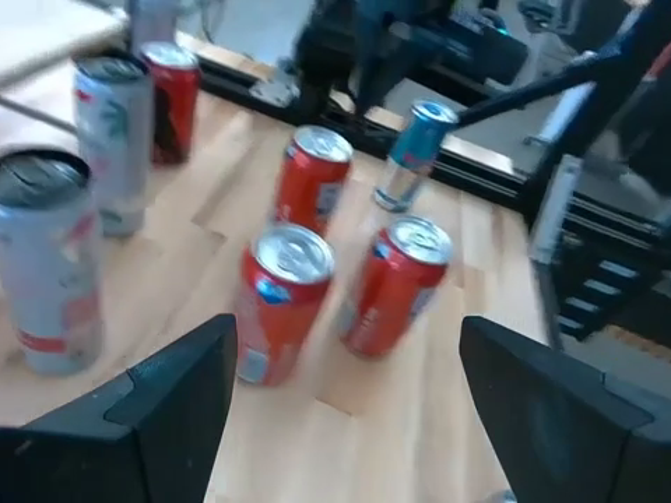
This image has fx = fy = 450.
Q1. Find the true width of the red can at 408,257.
Options: 0.209 meters | 0.057 meters | 0.109 meters
A1. 0.057 meters

Q2. Estimate how far from the lens the red can at 408,257 is.
Options: 0.188 meters | 0.336 meters
A2. 0.336 meters

Q3. How far is the red can at 408,257 from the silver can at 113,83?
Options: 0.252 meters | 0.432 meters | 0.147 meters | 0.740 meters
A3. 0.252 meters

